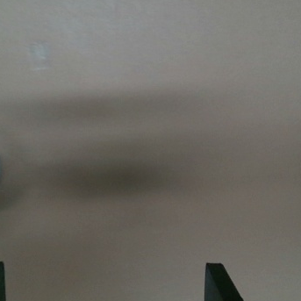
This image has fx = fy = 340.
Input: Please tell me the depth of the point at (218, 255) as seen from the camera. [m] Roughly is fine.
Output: 0.48 metres
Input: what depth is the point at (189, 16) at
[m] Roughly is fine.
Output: 0.39 metres
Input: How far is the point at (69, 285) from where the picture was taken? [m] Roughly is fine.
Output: 0.46 metres
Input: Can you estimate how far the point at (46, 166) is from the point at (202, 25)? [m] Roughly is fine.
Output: 0.25 metres
